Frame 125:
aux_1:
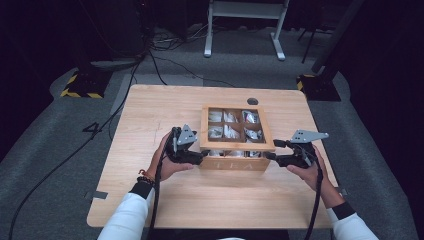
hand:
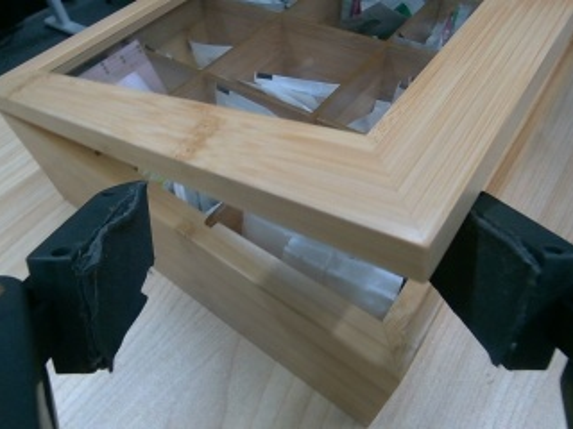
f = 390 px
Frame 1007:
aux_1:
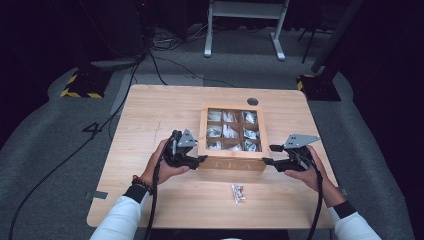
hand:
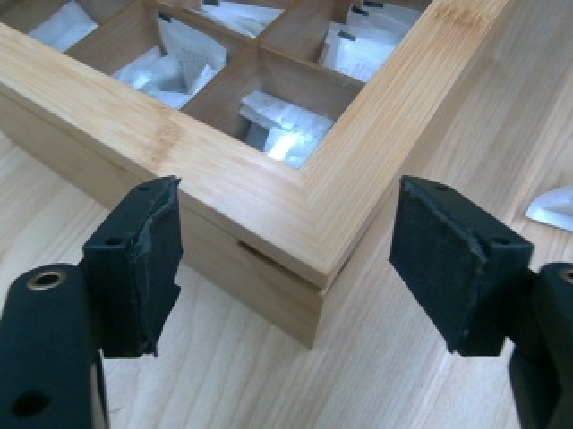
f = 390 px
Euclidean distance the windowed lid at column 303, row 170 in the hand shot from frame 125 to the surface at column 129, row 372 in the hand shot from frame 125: 15.1 cm.
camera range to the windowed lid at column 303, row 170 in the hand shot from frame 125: 8.3 cm.
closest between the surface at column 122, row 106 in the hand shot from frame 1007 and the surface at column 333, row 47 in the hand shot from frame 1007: The surface at column 122, row 106 in the hand shot from frame 1007.
